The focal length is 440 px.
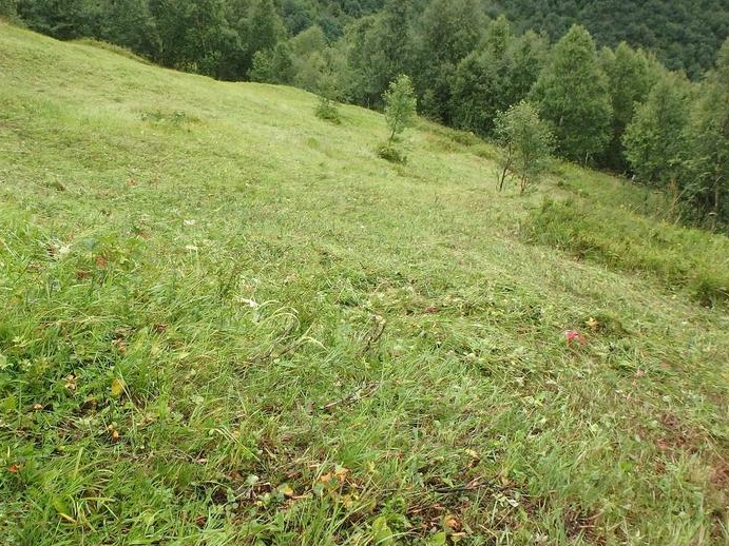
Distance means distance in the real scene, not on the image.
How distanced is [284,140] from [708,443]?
21204mm

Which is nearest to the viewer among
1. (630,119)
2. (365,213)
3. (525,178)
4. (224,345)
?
(224,345)

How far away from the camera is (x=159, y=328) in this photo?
412cm

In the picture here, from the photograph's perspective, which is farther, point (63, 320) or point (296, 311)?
point (296, 311)

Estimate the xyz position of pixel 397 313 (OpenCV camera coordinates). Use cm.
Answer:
(42, 59, 656)

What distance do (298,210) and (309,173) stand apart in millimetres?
5717

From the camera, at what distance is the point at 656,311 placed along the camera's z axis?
9.25 m

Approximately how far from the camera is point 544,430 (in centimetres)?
471

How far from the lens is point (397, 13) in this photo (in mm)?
66208

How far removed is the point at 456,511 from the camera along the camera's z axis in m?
3.38

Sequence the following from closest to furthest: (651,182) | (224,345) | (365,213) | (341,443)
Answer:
(341,443) < (224,345) < (365,213) < (651,182)

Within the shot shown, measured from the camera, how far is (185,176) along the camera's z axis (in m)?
12.6

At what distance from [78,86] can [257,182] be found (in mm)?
16194

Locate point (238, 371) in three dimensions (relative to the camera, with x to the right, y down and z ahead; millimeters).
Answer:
(-1183, 919, 3986)

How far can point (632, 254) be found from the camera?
12.7m

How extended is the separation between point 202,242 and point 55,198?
366cm

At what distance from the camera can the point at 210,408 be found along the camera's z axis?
135 inches

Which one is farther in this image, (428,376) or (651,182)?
(651,182)

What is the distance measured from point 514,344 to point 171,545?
5.12m

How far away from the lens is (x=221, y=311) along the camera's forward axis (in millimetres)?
4685

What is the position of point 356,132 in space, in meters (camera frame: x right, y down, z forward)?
(-0.89, -10.82, 34.54)

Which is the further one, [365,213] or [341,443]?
[365,213]

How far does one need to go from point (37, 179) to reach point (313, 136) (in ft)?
63.5
